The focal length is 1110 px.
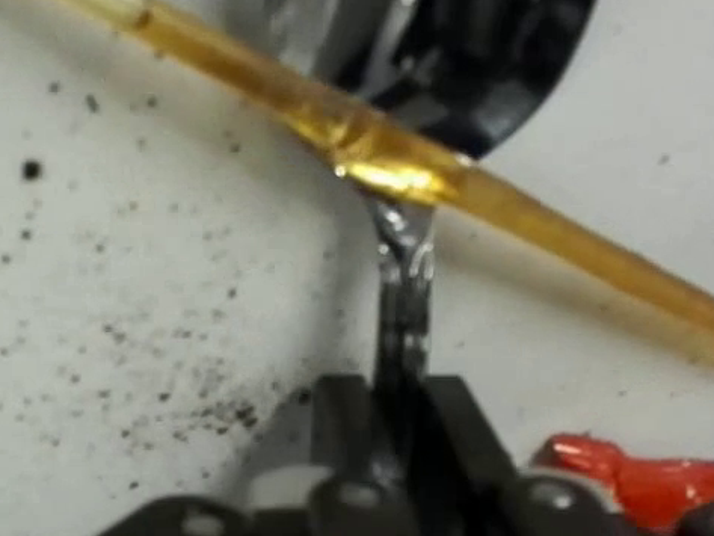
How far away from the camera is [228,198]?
15.4cm

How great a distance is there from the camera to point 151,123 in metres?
0.145

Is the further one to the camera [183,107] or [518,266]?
[518,266]

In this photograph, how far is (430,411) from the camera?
158mm

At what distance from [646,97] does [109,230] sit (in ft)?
0.268

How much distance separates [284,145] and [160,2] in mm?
27

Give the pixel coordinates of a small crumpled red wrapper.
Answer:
[645, 483]

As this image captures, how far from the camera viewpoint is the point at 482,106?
14.5 centimetres

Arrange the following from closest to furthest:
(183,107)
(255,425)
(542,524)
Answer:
(542,524)
(183,107)
(255,425)

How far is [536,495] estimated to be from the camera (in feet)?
0.429

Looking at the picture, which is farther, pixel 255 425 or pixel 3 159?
pixel 255 425

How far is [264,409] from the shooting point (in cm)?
17.3

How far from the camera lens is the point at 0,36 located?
133 mm

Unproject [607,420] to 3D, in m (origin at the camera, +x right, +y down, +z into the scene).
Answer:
(0.043, 0.027, 0.202)

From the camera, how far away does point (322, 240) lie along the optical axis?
6.42 inches

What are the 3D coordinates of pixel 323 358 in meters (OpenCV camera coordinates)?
(-0.005, 0.014, 0.172)

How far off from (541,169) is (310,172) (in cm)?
3.7

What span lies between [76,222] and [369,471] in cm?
5.1
